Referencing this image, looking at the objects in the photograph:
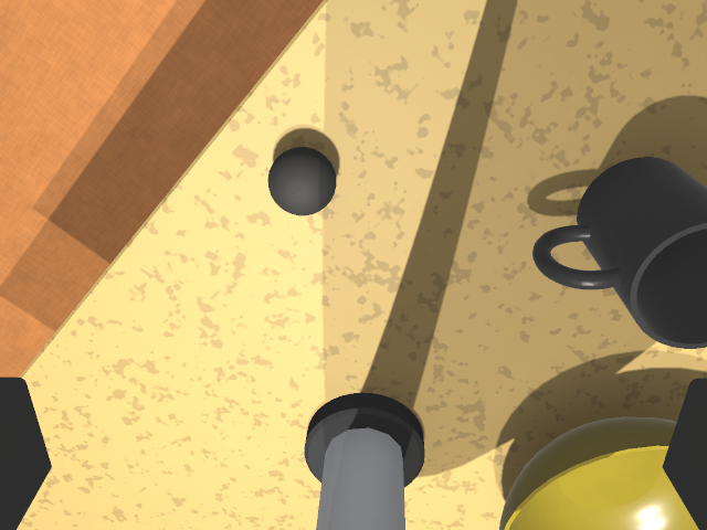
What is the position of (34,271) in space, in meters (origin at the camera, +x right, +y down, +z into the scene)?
(-0.583, 0.011, 1.124)

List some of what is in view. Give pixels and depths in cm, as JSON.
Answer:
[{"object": "bowl", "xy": [601, 484], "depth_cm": 47.9}, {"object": "mug", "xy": [629, 240], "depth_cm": 30.8}, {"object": "ball", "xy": [302, 181], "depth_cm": 33.9}]

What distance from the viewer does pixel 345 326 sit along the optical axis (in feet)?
1.403

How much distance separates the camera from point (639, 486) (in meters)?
0.478

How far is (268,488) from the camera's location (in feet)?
1.654

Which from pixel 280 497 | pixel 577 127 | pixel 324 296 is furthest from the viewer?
pixel 280 497

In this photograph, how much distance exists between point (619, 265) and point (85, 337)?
356 mm

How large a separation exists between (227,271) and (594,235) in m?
0.231

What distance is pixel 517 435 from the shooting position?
0.466 m

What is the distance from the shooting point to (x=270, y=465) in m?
0.492

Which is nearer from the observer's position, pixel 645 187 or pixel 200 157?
pixel 645 187

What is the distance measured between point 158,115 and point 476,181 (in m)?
0.742

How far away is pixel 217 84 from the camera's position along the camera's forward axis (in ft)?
3.126

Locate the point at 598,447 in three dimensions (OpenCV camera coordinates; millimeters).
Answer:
(152, 113, 382)

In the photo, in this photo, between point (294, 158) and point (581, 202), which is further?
point (581, 202)

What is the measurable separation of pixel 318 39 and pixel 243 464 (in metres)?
0.330

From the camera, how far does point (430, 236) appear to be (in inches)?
15.47

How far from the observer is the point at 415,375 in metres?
0.444
